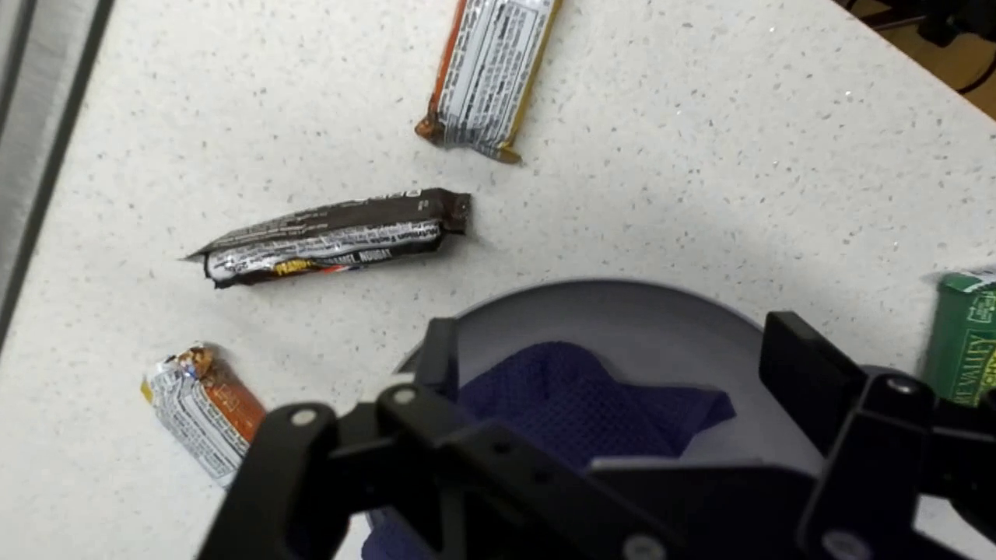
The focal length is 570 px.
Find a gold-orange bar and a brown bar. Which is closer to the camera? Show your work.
Gold-orange bar: pixel (494, 75), depth ≈ 23.8 cm
Brown bar: pixel (335, 237), depth ≈ 26.6 cm
Compare the depths: 23.8 < 26.6
Answer: gold-orange bar
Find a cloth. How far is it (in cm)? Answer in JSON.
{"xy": [561, 404], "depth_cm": 26.8}
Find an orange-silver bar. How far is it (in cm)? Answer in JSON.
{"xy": [206, 415], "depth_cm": 30.2}
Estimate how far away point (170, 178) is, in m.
0.286
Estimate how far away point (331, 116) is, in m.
0.272
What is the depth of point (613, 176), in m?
0.276
